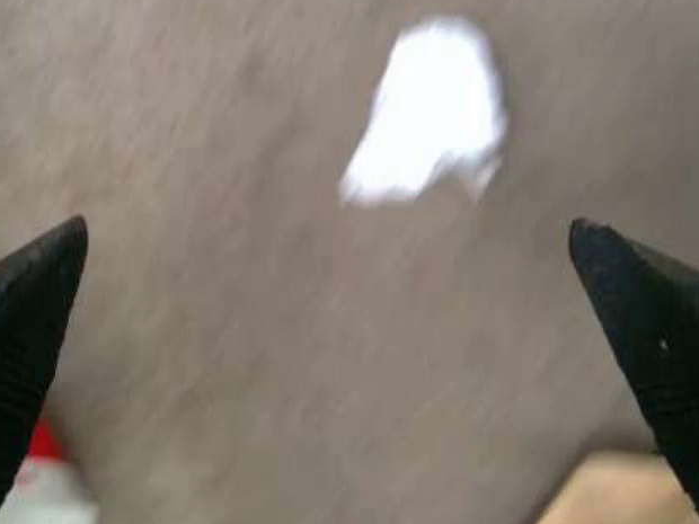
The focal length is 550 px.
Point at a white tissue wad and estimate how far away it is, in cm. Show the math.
Location: (438, 123)
Endpoints: (375, 98), (500, 146)
Apparent size = √((500 - 375)² + (146 - 98)²) = 134 px
Actual size ≈ 7.8 cm
Distance = focal length × actual size / apparent size = 550 × 7.8 / 134 = 32.0 cm
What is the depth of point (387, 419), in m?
0.30
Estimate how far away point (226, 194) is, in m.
0.38
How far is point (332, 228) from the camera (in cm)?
33.9
